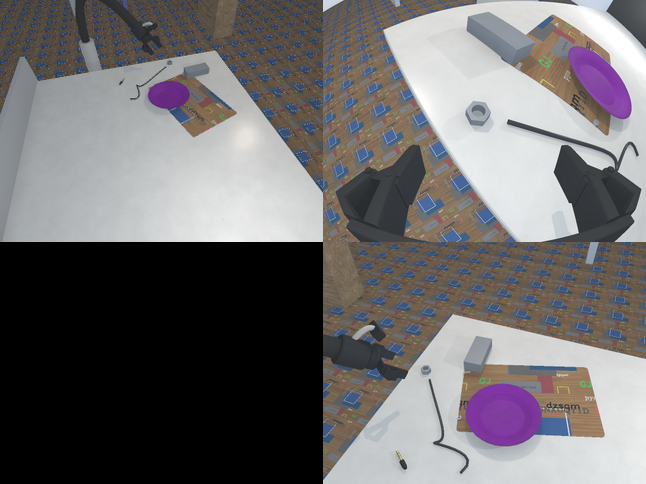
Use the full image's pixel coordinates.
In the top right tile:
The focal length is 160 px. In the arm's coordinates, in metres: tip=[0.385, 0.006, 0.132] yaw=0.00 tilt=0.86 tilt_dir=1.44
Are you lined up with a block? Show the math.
Block: at (500, 36)
Spot straight below the gripper: (479, 173)
Error right in the image ≈ 0.026 m
Error up in the image ≈ 0.197 m
Image right, in the arm's axes = (cos(yaw), sin(yaw)) = (cos(0.00), sin(0.00)) = (1.000, 0.000)
Image up, in the arm's axes = (-sin(yaw), cos(yaw)) = (0.000, 1.000)
Move = error right × image right + error up × image up = 0.026 × (1.000, 0.000) + 0.197 × (0.000, 1.000) = (0.026, 0.197) m
Target = tip + move = (0.385, 0.006) + (0.026, 0.197) = (0.411, 0.203) m
Length of the move = √(0.026² + 0.197²) = 0.199 m
Lined up (within 0.02 m)? 0.199 ≥ 0.02, so no
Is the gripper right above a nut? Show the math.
Nut: at (479, 108)
Spot straight below the gripper: (479, 173)
Error right in the image ≈ -0.002 m
Error up in the image ≈ 0.078 m
Image right, in the arm's axes = (cos(yaw), sin(yaw)) = (cos(0.00), sin(0.00)) = (1.000, 0.000)
Image up, in the arm's axes = (-sin(yaw), cos(yaw)) = (0.000, 1.000)
Move = error right × image right + error up × image up = -0.002 × (1.000, 0.000) + 0.078 × (0.000, 1.000) = (-0.002, 0.078) m
Target = tip + move = (0.385, 0.006) + (-0.002, 0.078) = (0.383, 0.084) m
Length of the move = √((-0.002)² + 0.078²) = 0.078 m
Lined up (within 0.02 m)? 0.078 ≥ 0.02, so no
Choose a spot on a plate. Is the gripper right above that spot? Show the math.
Plate: at (600, 82)
Spot straight below the gripper: (479, 173)
Error right in the image ≈ 0.267 m
Error up in the image ≈ 0.178 m
Image right, in the arm's axes = (cos(yaw), sin(yaw)) = (cos(0.00), sin(0.00)) = (1.000, 0.000)
Image up, in the arm's axes = (-sin(yaw), cos(yaw)) = (0.000, 1.000)
Move = error right × image right + error up × image up = 0.267 × (1.000, 0.000) + 0.178 × (0.000, 1.000) = (0.267, 0.178) m
Target = tip + move = (0.385, 0.006) + (0.267, 0.178) = (0.652, 0.184) m
Length of the move = √(0.267² + 0.178²) = 0.321 m
Lined up (within 0.02 m)? 0.321 ≥ 0.02, so no
